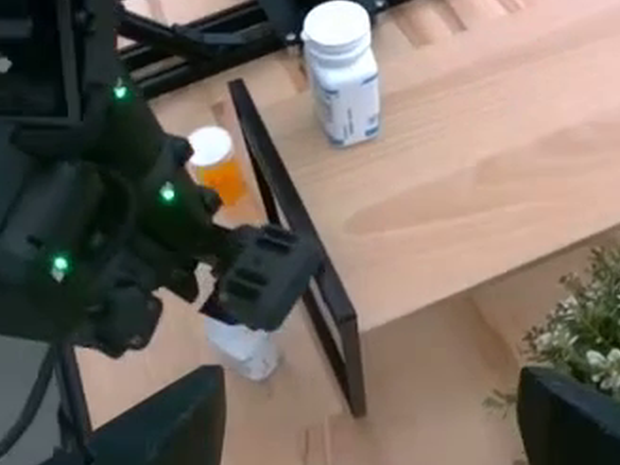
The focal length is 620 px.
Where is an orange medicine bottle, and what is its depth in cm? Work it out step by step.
Position in the image: (214, 159)
Endpoints: (203, 127), (227, 204)
Span in the image = √((227 − 203)² + (204 − 127)²) = 81 px
Physical span ≈ 7.5 cm
Distance from the camera = focal length × physical span ÷ span in the image = 620 × 7.5 ÷ 81 = 57.4 cm
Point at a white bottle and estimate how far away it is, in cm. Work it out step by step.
Position in the image: (339, 59)
Endpoints: (331, 0), (353, 142)
Span in the image = √((353 − 331)² + (142 − 0)²) = 144 px
Physical span ≈ 9.0 cm
Distance from the camera = focal length × physical span ÷ span in the image = 620 × 9.0 ÷ 144 = 38.8 cm
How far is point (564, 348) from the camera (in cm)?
31.5
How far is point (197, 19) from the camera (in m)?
0.70
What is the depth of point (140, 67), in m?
0.68
